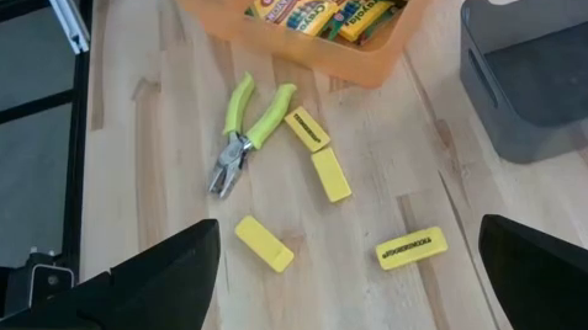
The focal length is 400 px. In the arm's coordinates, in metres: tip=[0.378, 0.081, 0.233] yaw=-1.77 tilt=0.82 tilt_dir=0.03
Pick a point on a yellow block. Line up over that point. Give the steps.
Yellow block: pixel (277, 255)
Where the gripper would land: (408, 317)
Error right in the picture ≈ -0.107 m
Error up in the picture ≈ 0.053 m
Picture right, in the arm's axes = (cos(yaw), sin(yaw)) = (cos(-1.77), sin(-1.77)) = (-0.198, -0.980)
Picture up, in the arm's axes = (-sin(yaw), cos(yaw)) = (0.980, -0.198)
Move = error right × picture right + error up × picture up = -0.107 × (-0.198, -0.980) + 0.053 × (0.980, -0.198) = (0.073, 0.094) m
Goal = tip + move = (0.378, 0.081) + (0.073, 0.094) = (0.451, 0.175) m
Length of the move = √(0.073² + 0.094²) = 0.119 m
Lined up to begin with (within 0.02 m)? 0.119 ≥ 0.02, so no
